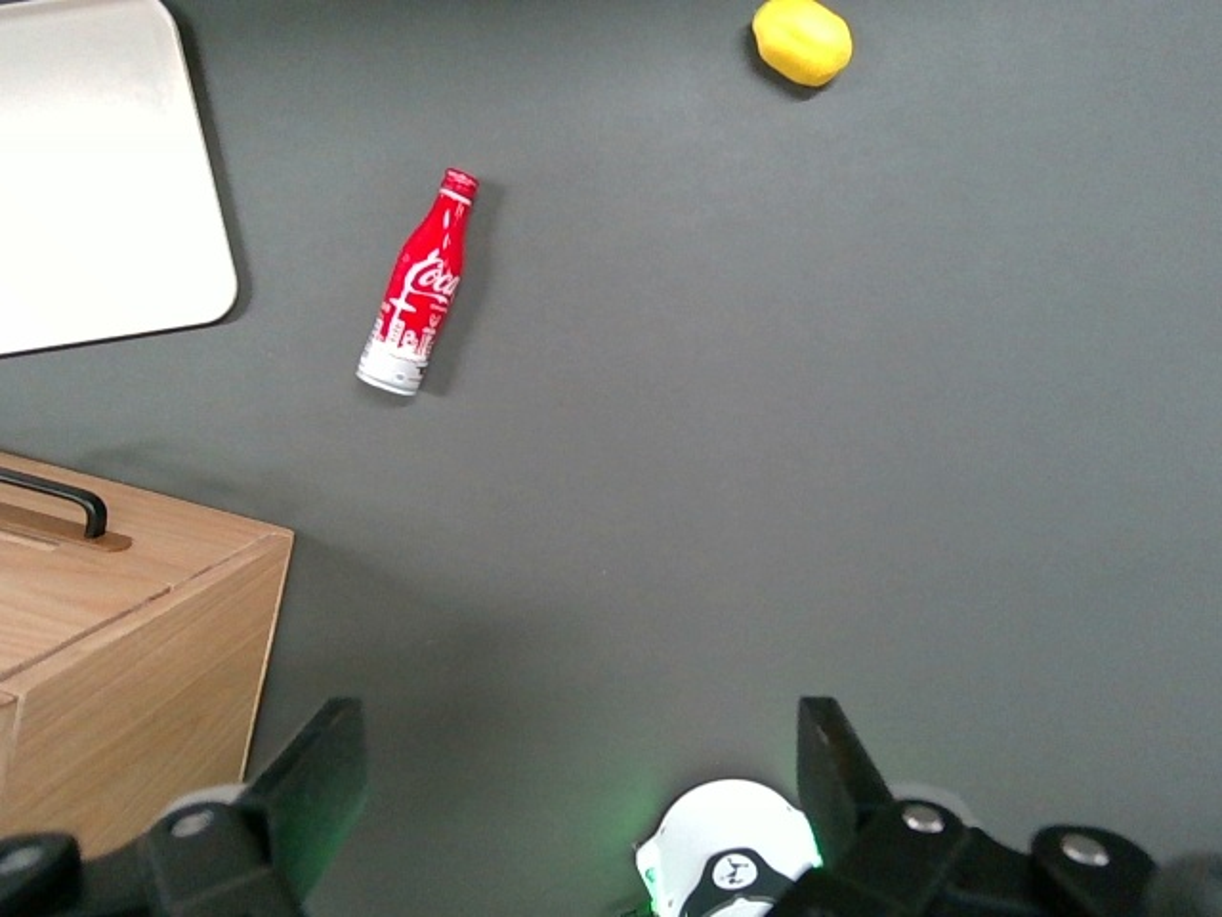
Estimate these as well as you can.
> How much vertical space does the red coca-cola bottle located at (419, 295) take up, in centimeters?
The red coca-cola bottle located at (419, 295) rises 4.4 centimetres from the work surface.
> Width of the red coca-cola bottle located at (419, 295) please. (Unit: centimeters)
From the image, the width of the red coca-cola bottle located at (419, 295) is estimated at 5.1 centimetres.
